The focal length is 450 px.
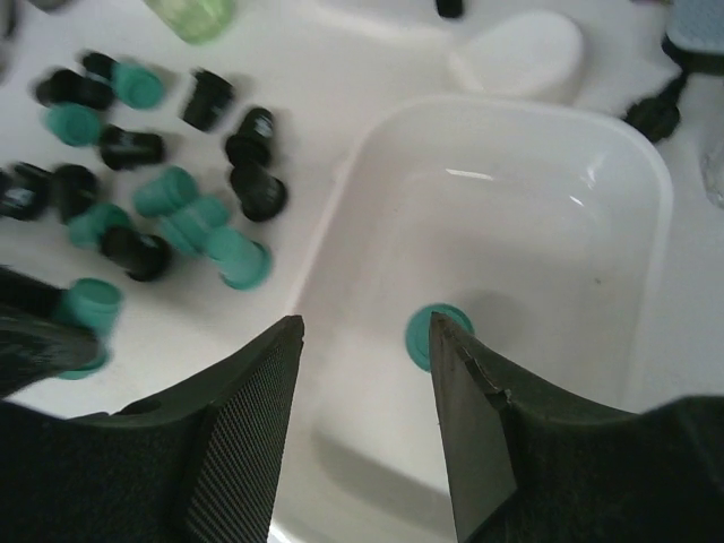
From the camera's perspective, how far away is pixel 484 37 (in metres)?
0.287

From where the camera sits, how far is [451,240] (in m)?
0.289

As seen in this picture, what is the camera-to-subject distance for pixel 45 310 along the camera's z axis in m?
0.215

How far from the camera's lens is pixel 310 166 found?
1.103 ft

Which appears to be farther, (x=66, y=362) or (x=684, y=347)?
(x=684, y=347)

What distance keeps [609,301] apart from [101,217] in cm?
34.7

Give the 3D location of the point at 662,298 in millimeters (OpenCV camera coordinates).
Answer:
(170, 14, 252)

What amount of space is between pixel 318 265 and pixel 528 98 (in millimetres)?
166

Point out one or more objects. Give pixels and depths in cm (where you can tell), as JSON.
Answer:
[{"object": "basket", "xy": [566, 226], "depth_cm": 27.4}, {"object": "teal capsule", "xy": [421, 335]}]

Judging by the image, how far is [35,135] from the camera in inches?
16.45

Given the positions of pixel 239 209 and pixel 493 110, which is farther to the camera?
pixel 239 209

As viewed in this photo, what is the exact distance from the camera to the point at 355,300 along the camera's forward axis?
0.947 ft

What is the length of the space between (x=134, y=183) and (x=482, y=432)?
374 mm

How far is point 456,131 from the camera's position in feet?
0.888

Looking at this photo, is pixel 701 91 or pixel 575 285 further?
pixel 701 91

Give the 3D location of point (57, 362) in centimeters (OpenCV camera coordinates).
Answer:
(-13.8, 4.0, 19.7)

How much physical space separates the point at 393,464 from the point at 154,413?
209 mm

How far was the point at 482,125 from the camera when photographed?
10.29 inches
